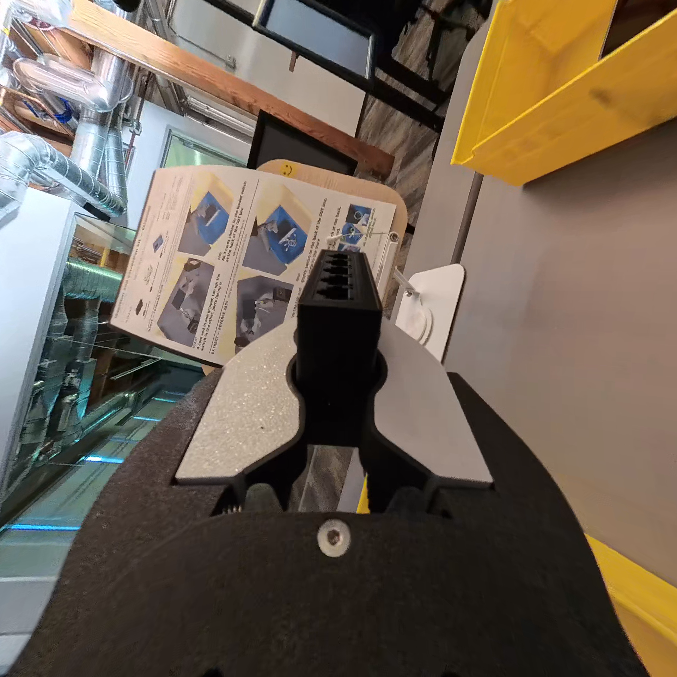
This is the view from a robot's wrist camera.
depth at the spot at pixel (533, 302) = 0.33 m
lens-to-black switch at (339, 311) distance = 0.08 m
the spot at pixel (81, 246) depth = 3.13 m
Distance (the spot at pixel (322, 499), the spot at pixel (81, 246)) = 3.69 m
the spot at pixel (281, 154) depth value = 0.85 m
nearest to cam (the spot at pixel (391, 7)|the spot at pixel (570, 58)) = The spot at pixel (570, 58)
